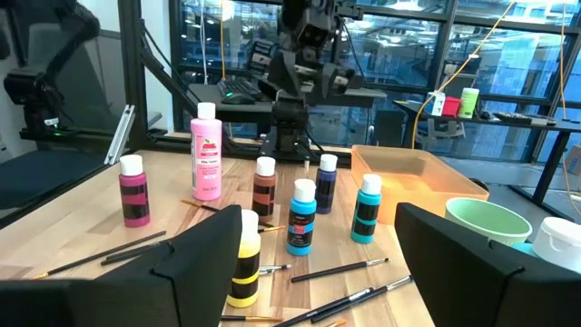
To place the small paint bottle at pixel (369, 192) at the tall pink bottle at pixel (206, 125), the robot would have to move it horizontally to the left in the image.
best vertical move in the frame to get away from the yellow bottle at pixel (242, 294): up
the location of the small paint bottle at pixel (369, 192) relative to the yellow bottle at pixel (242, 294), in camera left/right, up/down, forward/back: 6.2 inches right, 3.6 inches up and 4.5 inches forward
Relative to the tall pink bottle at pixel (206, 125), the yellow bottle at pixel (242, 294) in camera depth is closer.
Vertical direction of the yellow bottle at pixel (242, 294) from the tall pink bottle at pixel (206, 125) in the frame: down
